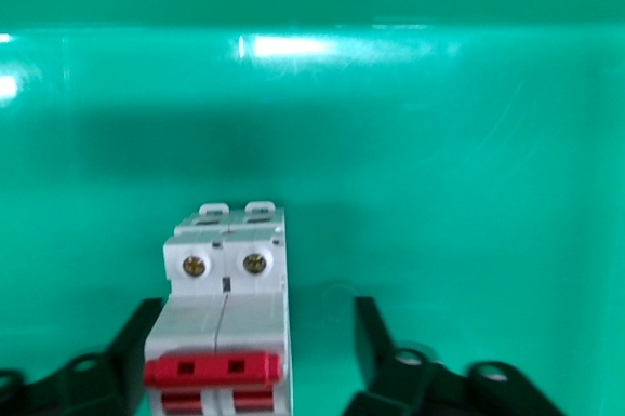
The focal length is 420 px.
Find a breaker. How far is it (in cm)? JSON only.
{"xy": [216, 348], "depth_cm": 10.4}
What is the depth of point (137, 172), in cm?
16.1
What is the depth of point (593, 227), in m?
0.165
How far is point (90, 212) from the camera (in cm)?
16.4
